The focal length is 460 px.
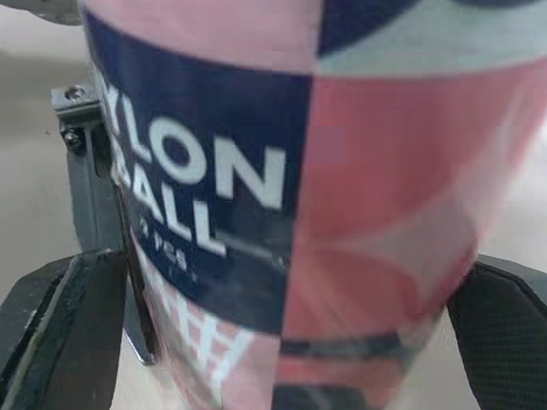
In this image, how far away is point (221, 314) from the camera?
0.221ft

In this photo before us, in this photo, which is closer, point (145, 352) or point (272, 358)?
point (272, 358)

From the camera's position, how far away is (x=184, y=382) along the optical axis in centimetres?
9.1

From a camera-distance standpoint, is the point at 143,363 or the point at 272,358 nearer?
the point at 272,358

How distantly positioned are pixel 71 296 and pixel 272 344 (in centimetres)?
3.2

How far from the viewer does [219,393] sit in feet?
0.27

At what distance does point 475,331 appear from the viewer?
0.09m

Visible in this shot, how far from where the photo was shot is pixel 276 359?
7.0cm

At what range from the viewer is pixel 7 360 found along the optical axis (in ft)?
0.18

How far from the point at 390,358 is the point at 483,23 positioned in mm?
56

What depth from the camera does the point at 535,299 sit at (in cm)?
7.3

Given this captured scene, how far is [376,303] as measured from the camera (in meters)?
0.07

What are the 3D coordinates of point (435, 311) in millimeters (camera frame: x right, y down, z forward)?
(28, 18, 81)

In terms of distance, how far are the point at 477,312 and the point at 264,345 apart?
0.04 meters

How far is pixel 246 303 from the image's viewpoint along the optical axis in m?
0.06

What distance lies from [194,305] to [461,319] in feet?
0.17

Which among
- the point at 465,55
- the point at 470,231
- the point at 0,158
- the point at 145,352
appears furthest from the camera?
the point at 0,158

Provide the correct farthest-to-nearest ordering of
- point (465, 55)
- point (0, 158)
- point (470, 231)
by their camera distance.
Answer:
1. point (0, 158)
2. point (470, 231)
3. point (465, 55)

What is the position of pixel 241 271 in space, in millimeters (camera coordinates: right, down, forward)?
(-4, 9, 62)

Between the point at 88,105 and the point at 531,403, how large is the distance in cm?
12.5

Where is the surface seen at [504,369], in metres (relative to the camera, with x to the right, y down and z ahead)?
(0.038, 0.027, 0.077)
